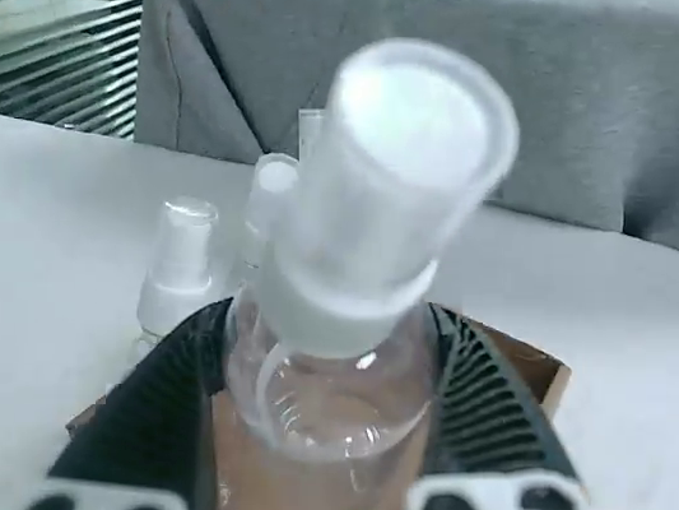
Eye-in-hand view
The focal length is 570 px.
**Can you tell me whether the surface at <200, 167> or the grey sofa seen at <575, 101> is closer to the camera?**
The grey sofa seen at <575, 101>, I think.

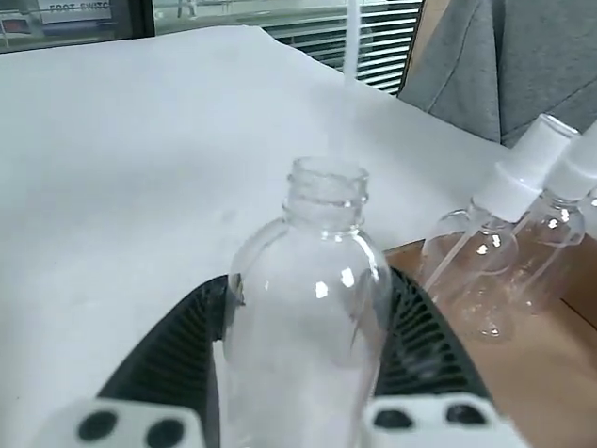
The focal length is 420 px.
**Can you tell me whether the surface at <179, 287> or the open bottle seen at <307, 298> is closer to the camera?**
The open bottle seen at <307, 298>, I think.

